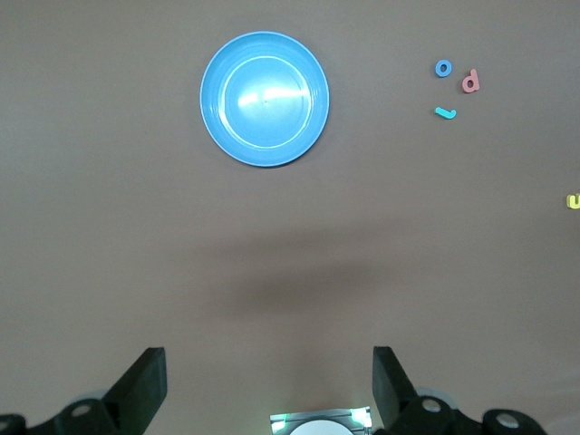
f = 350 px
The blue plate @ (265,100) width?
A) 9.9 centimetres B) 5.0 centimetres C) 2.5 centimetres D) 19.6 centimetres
D)
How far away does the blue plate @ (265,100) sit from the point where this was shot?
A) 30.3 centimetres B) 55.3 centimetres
B)
